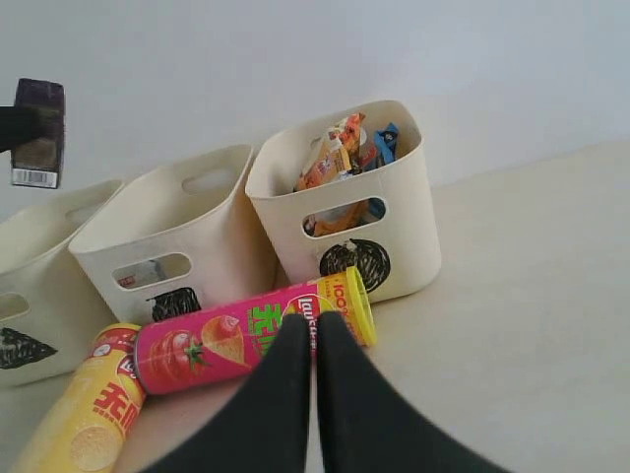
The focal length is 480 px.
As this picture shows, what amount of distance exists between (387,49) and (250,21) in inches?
6.61

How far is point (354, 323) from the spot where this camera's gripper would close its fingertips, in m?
0.296

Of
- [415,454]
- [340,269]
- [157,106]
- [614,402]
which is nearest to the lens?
[415,454]

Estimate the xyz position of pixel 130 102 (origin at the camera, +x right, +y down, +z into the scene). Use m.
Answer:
(-0.238, -0.148, 0.637)

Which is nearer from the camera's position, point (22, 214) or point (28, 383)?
point (28, 383)

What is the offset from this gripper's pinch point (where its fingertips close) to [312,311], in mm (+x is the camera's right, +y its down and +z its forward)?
(0, 48, 289)

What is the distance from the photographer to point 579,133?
0.630 meters

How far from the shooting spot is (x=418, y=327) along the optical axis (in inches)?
17.28

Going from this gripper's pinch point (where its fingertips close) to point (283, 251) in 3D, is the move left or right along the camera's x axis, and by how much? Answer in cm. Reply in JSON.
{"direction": "left", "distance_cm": 2.9}

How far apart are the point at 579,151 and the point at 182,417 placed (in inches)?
22.41

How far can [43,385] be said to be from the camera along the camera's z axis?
0.544 m

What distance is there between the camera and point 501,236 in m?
0.523

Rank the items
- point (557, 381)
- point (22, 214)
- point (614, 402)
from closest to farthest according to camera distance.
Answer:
point (614, 402) → point (557, 381) → point (22, 214)

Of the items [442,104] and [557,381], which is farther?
[442,104]

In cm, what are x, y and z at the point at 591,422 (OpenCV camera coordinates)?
(17.7, 13.1, 31.3)

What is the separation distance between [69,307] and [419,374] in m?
0.361

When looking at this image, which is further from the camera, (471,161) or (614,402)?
(471,161)

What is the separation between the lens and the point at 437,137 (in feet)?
2.102

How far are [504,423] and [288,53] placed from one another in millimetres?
461

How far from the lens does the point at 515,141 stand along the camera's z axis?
63.8 cm

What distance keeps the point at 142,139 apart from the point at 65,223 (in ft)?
0.584

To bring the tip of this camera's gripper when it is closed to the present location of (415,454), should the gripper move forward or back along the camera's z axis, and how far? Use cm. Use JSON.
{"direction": "back", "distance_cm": 5.8}

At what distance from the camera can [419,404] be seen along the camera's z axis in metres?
0.366

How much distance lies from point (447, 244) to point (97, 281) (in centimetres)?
36.5

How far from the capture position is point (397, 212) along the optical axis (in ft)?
1.438

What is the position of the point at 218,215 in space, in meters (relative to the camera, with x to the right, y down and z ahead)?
(-0.088, -0.001, 0.450)

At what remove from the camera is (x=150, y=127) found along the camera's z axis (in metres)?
0.652
